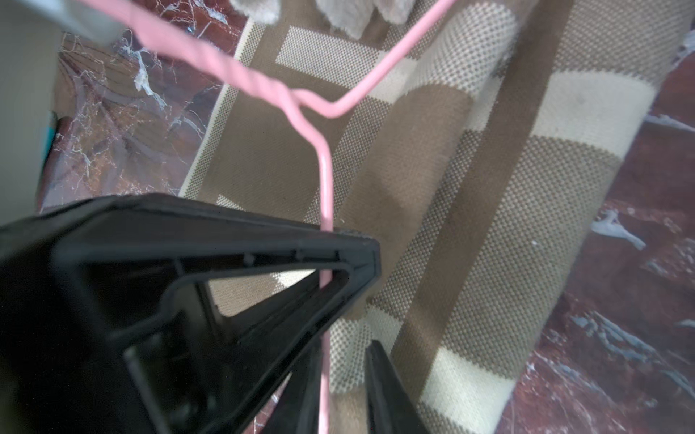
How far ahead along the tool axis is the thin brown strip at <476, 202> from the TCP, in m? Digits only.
0.060
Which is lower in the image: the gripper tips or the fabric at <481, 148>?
the gripper tips
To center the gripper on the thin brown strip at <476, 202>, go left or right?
right
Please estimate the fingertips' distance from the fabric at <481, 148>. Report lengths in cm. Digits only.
12.3
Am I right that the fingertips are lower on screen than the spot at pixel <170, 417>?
no
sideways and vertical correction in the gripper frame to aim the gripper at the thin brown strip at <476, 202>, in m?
0.073 right, 0.033 up
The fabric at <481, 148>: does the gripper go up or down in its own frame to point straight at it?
up
